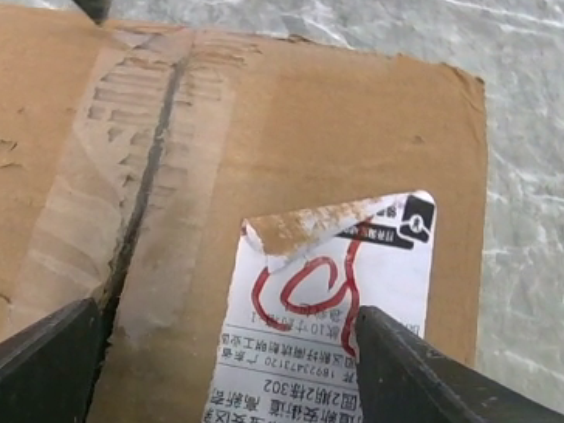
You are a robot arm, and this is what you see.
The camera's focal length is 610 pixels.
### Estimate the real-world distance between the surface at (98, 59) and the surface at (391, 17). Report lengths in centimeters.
Around 29.8 cm.

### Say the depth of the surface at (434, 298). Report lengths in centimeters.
15.5 cm from the camera.

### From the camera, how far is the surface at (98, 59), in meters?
Approximately 0.184 m.

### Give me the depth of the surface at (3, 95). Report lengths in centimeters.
Roughly 17.8 cm.

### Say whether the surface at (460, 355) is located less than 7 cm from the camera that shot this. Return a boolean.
False

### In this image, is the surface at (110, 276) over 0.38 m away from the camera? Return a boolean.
False

